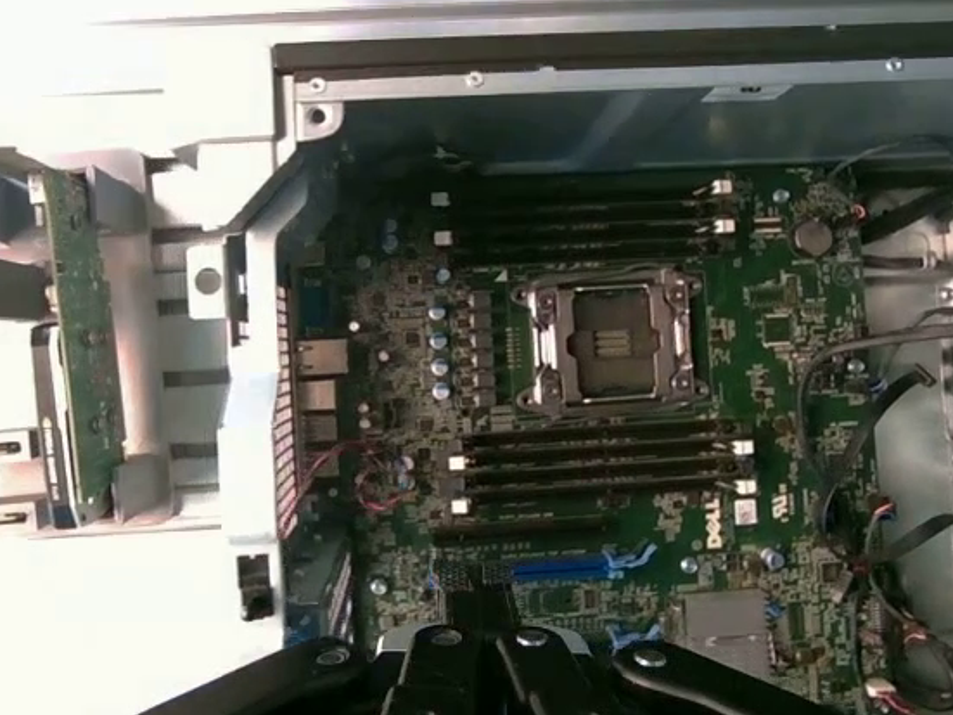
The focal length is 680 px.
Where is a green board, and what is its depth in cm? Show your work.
Location: (83, 334)
Endpoints: (70, 171), (104, 516)
Span in the image = √((104 - 70)² + (516 - 171)²) = 347 px
Physical span ≈ 16.4 cm
Distance from the camera = focal length × physical span / span in the image = 680 × 16.4 / 347 = 32.1 cm
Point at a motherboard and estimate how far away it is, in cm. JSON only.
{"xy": [410, 334], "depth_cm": 36.0}
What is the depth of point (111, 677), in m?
0.37
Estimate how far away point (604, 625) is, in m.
0.36
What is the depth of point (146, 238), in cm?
37.6
